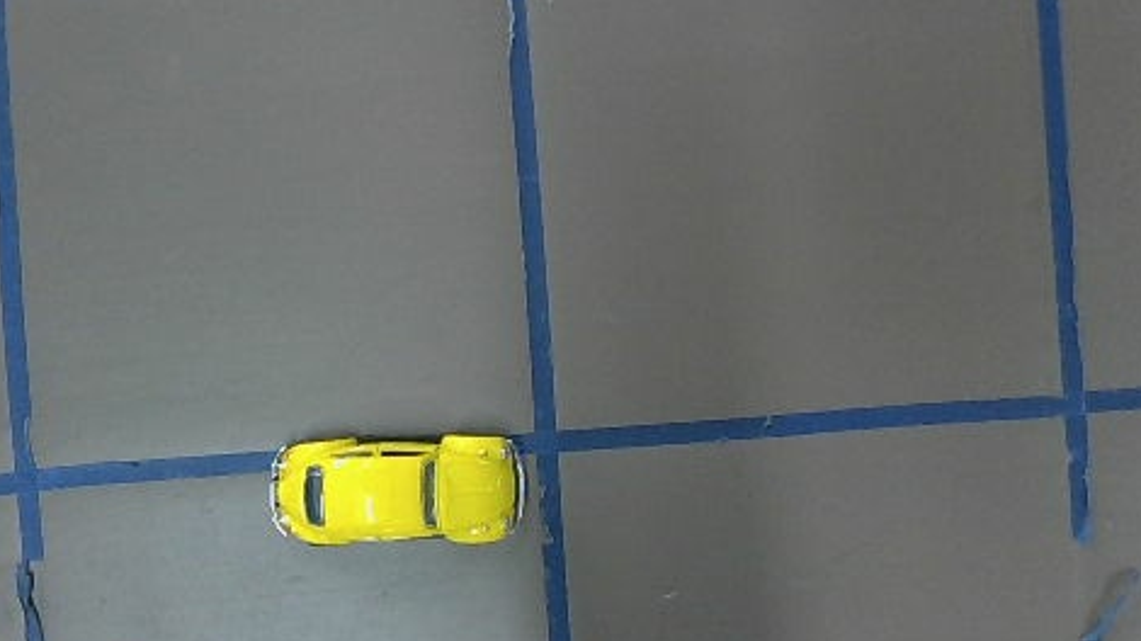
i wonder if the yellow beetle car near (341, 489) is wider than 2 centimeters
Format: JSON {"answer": true}
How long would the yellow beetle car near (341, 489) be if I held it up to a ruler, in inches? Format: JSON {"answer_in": 4.4}
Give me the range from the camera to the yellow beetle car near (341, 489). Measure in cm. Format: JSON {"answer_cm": 47.7}
